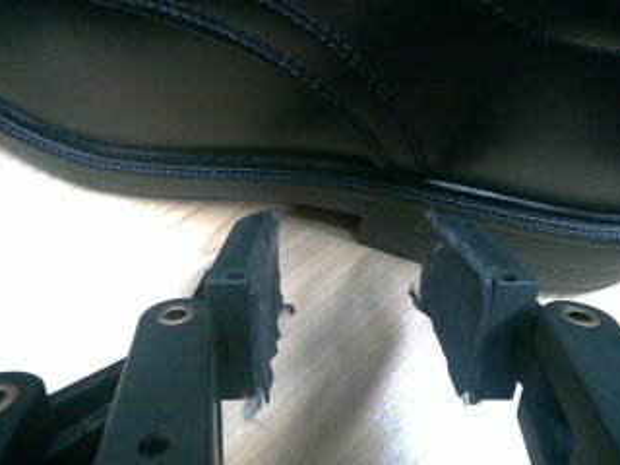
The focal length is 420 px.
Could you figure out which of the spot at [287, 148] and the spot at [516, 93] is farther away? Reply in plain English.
The spot at [287, 148], by depth.
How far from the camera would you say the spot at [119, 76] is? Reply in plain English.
The spot at [119, 76] sits about 101mm away.
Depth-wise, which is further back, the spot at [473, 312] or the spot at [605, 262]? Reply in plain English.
That would be the spot at [605, 262].
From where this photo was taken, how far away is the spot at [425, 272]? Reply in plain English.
I'd estimate 96mm.
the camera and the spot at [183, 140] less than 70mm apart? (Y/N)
N
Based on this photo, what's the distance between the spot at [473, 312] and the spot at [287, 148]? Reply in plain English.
Somewhere around 61mm.
